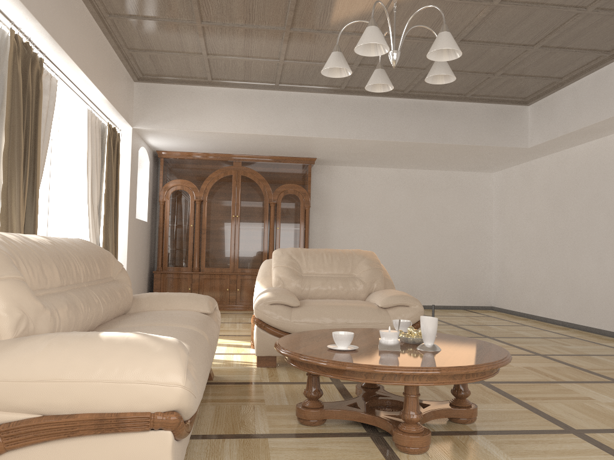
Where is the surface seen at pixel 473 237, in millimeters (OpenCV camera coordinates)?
(2785, 125, 8869)

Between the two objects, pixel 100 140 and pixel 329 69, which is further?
pixel 100 140

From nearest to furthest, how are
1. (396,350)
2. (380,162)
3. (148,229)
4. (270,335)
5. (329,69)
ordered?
1. (396,350)
2. (329,69)
3. (270,335)
4. (148,229)
5. (380,162)

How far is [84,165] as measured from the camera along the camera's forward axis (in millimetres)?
6222

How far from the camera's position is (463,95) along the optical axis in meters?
6.71

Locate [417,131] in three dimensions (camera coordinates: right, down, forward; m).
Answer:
(1.40, -1.25, 6.75)

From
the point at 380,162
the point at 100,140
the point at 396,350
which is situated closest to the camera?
the point at 396,350

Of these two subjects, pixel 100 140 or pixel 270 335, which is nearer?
pixel 270 335

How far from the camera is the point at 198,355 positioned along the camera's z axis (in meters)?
2.15

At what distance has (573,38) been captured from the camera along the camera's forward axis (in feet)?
16.1

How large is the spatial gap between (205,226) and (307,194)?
159 centimetres

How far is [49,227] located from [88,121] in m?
1.68

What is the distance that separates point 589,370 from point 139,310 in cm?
336

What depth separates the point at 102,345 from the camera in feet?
5.29

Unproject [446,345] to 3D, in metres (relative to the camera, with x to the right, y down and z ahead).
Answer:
(0.70, 0.58, 2.68)

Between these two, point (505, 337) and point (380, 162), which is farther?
point (380, 162)

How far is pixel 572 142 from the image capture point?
6557 mm

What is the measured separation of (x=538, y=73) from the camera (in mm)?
5859

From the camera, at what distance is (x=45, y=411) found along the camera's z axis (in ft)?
5.03

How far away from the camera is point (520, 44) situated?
5.08 meters

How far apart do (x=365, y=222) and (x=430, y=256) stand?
1.22m

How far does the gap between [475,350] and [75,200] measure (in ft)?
16.9

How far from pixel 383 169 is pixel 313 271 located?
4534 mm
